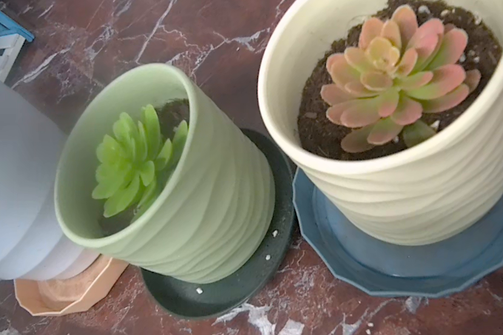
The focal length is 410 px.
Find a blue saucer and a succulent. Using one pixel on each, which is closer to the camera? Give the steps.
Blue saucer: at (387, 269), depth ≈ 22.5 cm
Succulent: at (399, 77), depth ≈ 16.6 cm
Depths: 16.6 < 22.5
Closer to the camera: succulent
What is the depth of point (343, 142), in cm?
18.0
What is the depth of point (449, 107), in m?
0.158
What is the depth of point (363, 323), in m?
0.225
